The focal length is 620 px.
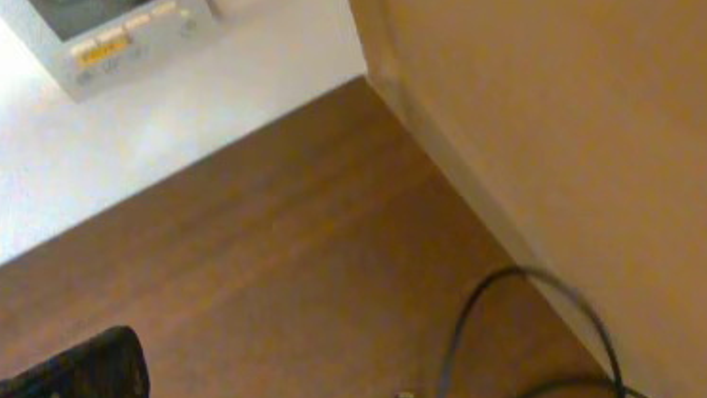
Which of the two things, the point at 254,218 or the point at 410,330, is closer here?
the point at 410,330

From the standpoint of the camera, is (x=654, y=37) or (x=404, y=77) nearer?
(x=654, y=37)

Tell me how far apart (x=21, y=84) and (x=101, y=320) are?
0.20 m

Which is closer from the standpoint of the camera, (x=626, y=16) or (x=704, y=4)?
(x=704, y=4)

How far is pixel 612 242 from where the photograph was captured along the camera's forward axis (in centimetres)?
35.9

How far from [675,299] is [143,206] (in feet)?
1.56

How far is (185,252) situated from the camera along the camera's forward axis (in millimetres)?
587

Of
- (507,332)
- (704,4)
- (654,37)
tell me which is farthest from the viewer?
(507,332)

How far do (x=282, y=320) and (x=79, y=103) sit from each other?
0.24m

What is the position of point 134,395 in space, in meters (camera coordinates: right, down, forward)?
(-0.032, 0.029, 0.101)

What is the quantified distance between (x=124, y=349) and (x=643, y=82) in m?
0.23

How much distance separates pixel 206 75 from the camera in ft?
1.86

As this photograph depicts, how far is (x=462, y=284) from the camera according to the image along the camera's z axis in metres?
0.52

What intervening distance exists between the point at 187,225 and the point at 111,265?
0.234 ft

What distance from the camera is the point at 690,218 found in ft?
0.90

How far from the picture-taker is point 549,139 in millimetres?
370

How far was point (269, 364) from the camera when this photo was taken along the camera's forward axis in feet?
1.71

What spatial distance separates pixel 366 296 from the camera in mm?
534

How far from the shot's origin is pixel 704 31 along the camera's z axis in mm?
205

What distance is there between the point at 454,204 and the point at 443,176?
0.108 ft

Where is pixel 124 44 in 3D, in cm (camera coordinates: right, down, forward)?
(-17.2, -11.9, 49.6)

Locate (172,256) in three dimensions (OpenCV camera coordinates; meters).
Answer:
(-0.157, 0.049, 0.587)

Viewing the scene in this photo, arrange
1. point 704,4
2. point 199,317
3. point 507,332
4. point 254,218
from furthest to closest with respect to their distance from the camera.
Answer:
point 254,218, point 199,317, point 507,332, point 704,4
